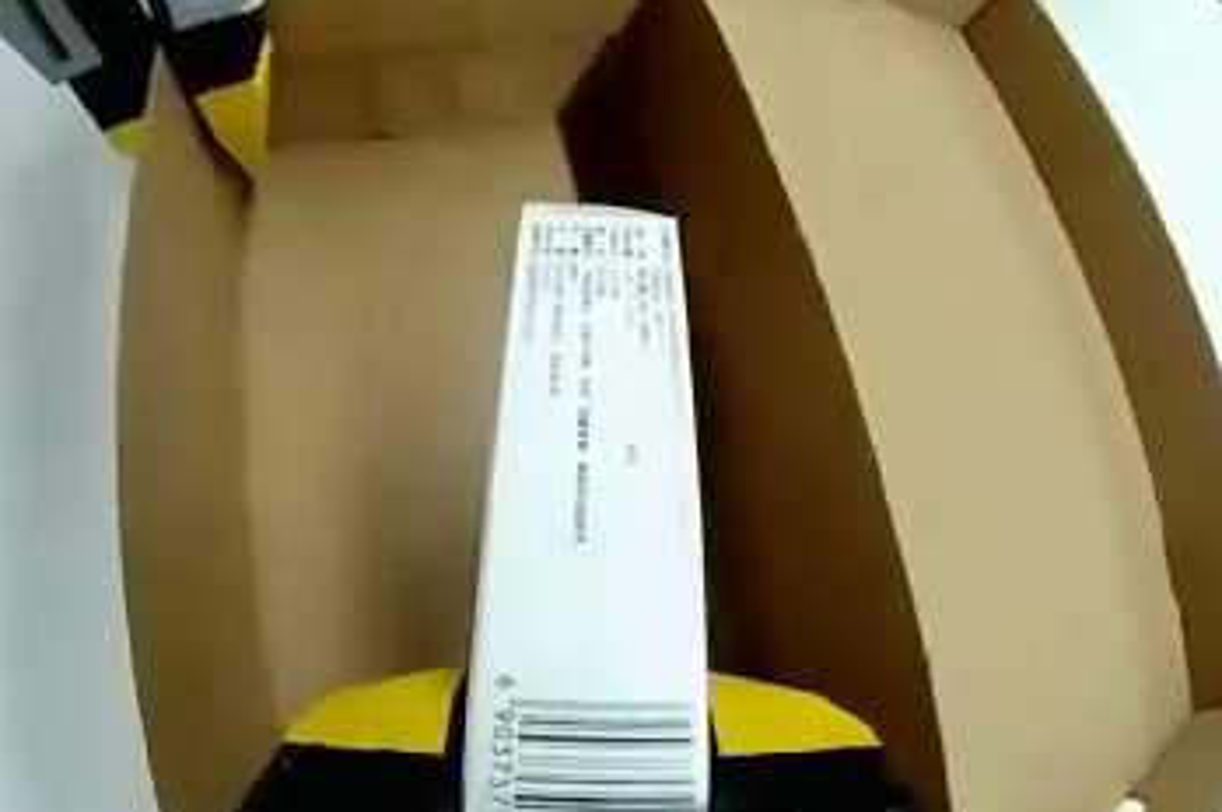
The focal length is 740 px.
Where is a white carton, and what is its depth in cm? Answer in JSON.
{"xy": [589, 743], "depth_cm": 7.6}
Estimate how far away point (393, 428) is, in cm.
22.6
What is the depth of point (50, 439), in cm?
21.1
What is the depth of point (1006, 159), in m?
0.232
